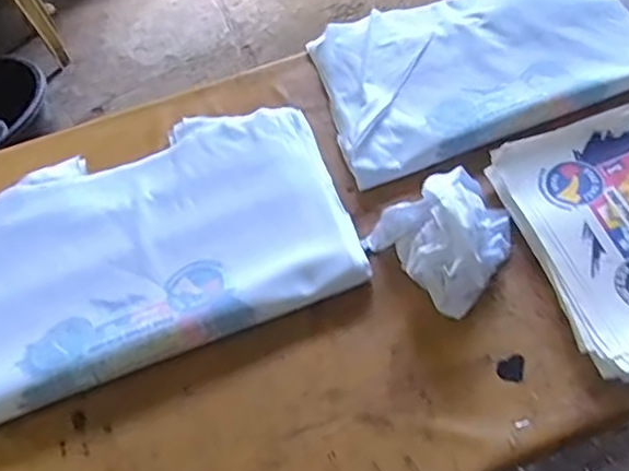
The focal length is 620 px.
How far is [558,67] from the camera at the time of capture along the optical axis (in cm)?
91.7

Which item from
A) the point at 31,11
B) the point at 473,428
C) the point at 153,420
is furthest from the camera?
the point at 31,11

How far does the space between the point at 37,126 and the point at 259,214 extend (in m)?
1.693

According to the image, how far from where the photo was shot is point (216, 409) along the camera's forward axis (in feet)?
2.509

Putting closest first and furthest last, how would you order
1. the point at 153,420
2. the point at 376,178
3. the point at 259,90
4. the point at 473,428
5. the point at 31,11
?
the point at 473,428, the point at 153,420, the point at 376,178, the point at 259,90, the point at 31,11

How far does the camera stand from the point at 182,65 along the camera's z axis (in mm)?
2531

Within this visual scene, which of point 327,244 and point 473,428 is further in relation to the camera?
point 327,244

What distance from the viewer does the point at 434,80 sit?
0.959 m

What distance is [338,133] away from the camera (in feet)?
3.125

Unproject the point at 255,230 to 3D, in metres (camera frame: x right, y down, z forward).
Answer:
(-0.076, -0.010, 0.866)

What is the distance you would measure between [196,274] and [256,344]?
127 mm

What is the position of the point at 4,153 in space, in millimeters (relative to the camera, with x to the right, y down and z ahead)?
(-487, -137, 1072)

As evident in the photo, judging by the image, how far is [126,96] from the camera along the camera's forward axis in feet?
8.172

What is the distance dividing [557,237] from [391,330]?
238 millimetres

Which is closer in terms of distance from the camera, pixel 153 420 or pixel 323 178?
pixel 153 420

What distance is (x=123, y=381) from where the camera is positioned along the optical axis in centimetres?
81.8

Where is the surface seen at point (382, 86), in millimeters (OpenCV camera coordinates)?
(108, -237, 961)

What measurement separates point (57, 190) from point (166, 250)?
0.744 ft

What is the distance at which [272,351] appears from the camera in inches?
31.03

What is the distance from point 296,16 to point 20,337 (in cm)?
203.6

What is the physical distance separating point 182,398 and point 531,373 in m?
0.409

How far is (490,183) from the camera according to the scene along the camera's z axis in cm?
83.7
